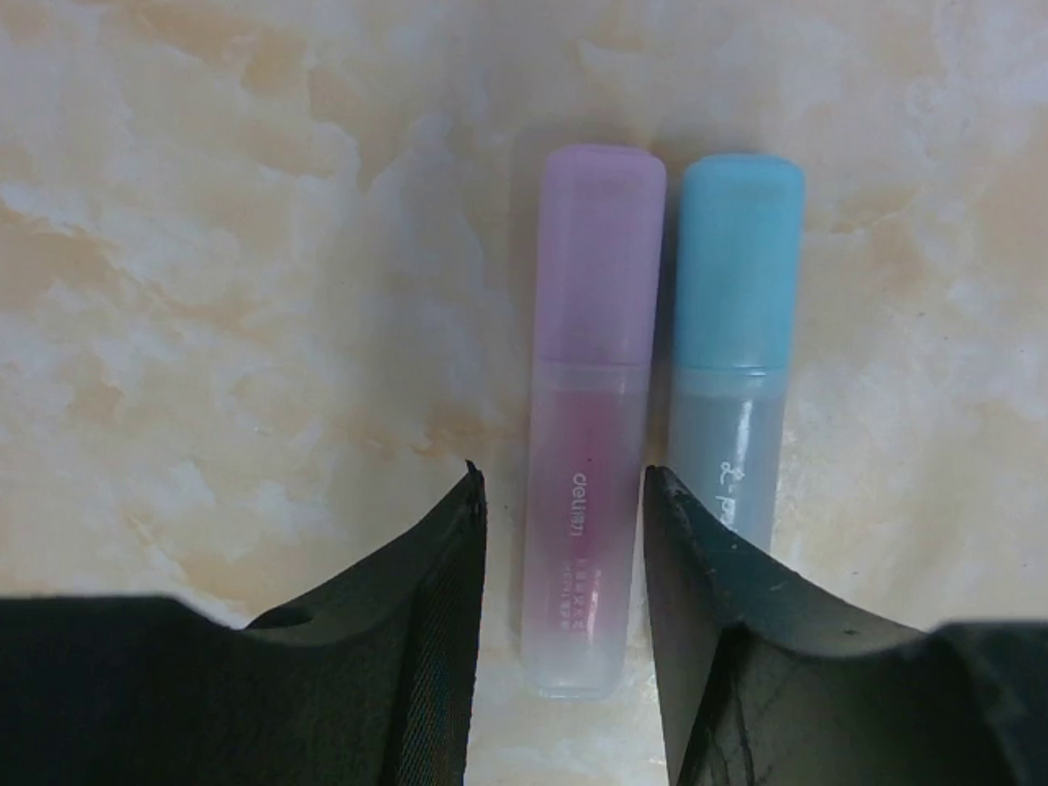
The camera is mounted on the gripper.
- Can you estimate how wide the chunky lilac pen near <603, 180> actually is? In centimeters, please. Digits only.
= 2.3
- What's the biggest dimension of the chunky lilac pen near <603, 180>? In centimeters, please. Digits only.
= 11.6
- Depth to the chunky lilac pen near <603, 180>, please. In centimeters, please. Digits only.
= 13.1
- Now find how far the chunky lilac pen near <603, 180> is from the light blue pen near <744, 189>. In centimeters, please. Digits only.
= 2.6
- How far off is the light blue pen near <744, 189> from whoever took this picture? In centimeters, please. Digits only.
= 13.1
